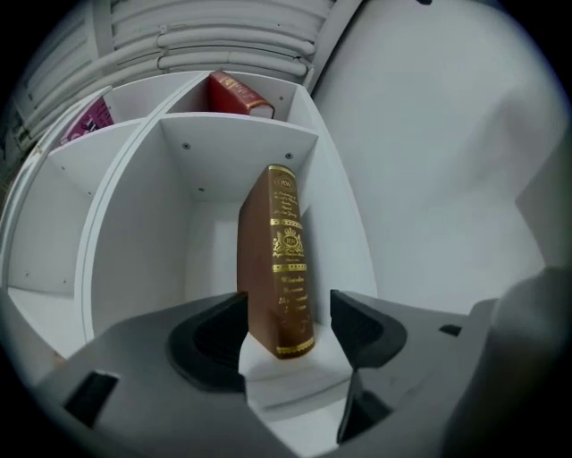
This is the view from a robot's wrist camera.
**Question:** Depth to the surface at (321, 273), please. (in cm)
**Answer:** 19.1 centimetres

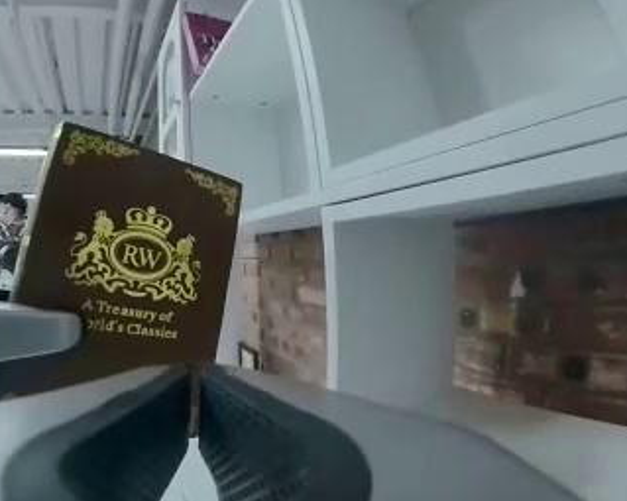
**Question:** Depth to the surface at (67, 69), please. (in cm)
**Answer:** 166.1 centimetres

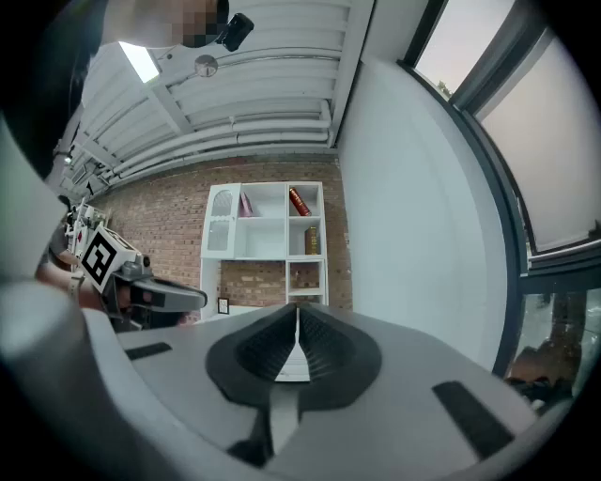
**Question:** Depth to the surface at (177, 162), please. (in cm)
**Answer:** 153.2 centimetres

